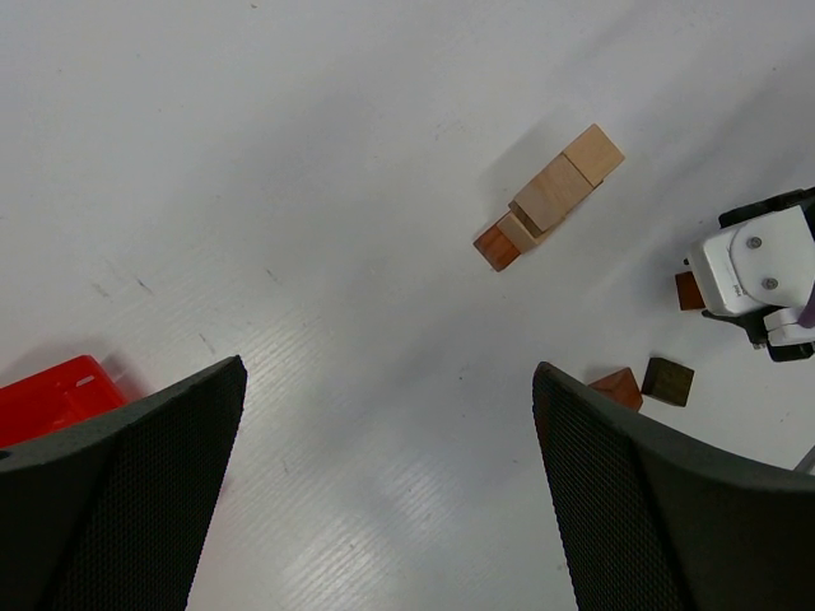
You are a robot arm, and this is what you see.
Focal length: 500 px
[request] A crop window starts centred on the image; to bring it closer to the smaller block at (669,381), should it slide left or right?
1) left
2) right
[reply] 2
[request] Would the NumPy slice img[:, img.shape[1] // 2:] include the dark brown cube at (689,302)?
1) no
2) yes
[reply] 2
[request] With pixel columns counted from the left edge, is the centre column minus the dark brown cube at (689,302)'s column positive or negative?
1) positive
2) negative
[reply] 2
